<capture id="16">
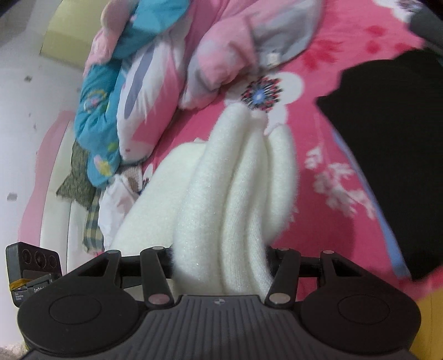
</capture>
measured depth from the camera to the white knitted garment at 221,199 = 3.8 inches
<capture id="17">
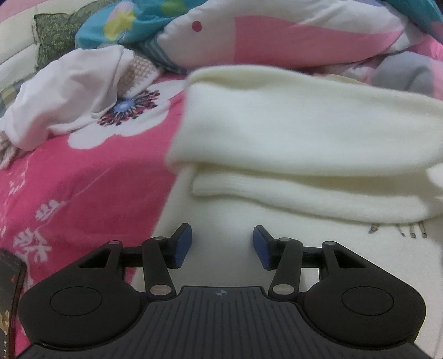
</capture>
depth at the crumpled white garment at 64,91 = 10.0 inches
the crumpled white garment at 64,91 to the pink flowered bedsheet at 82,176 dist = 7.1 inches
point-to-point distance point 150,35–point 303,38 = 12.3 inches
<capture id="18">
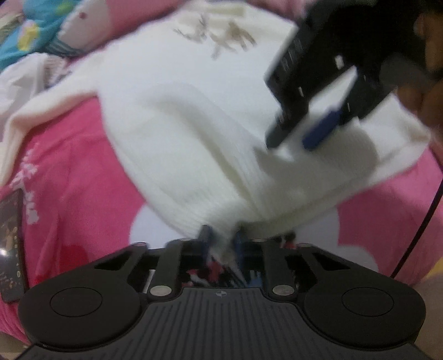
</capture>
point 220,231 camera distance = 5.9 inches
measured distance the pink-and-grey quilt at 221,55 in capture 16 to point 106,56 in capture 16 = 16.2 inches
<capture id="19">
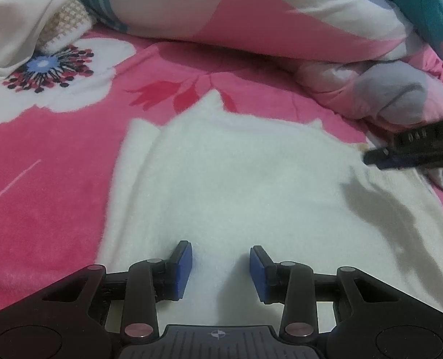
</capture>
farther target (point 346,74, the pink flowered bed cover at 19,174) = Point 346,74
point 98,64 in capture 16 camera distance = 23.3 inches
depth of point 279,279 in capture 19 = 4.3 inches
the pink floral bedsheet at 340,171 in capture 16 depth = 12.3 inches
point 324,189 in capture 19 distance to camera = 9.8 inches
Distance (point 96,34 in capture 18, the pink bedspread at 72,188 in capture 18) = 17.1 inches
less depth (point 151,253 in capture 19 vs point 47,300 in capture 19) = Point 47,300 in capture 19
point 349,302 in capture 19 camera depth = 2.9 inches
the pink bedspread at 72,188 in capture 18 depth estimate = 7.8 inches
